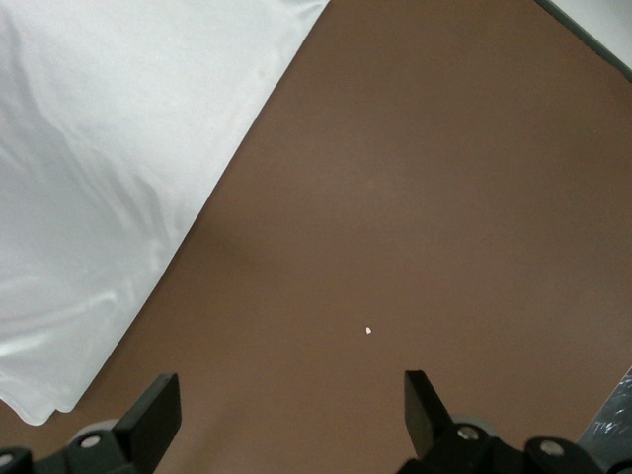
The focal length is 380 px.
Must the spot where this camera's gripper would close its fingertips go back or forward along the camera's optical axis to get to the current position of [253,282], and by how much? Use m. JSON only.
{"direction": "forward", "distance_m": 0.387}

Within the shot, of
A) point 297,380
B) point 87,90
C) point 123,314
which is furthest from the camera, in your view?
point 297,380

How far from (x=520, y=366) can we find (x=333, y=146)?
1.544ft

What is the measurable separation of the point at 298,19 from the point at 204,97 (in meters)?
0.16

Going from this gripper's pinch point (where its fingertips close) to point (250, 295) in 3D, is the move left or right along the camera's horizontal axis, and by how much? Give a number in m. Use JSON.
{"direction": "left", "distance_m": 0.088}

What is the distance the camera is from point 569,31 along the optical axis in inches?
21.38

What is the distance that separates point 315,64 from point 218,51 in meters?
0.13

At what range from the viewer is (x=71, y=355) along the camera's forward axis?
531 millimetres

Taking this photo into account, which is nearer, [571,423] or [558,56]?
[558,56]

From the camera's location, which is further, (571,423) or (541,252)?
(571,423)

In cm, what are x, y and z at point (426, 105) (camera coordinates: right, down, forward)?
(15.2, -18.8, 53.7)

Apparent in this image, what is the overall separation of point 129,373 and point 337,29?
1.850ft

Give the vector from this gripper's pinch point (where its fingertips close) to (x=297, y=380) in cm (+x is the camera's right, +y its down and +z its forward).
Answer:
(-2.1, 15.8, 42.0)

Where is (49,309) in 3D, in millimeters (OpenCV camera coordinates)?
(-368, 98, 519)

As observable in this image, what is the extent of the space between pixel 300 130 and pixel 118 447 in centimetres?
47.0

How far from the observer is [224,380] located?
570mm

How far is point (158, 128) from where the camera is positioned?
1.639 ft

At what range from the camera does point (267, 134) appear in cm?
51.9

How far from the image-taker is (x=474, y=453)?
9.6 cm

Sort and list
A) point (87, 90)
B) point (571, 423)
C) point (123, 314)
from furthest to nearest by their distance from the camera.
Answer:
point (571, 423)
point (123, 314)
point (87, 90)

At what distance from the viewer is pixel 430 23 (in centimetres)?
52.0

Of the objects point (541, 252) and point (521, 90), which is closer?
point (521, 90)

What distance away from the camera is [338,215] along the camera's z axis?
0.55 m

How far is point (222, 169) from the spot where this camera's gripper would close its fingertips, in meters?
0.40

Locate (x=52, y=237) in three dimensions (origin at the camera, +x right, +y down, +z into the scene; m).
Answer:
(-0.355, -0.001, 0.506)

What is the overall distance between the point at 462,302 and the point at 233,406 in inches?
15.22

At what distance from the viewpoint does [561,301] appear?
24.12 inches
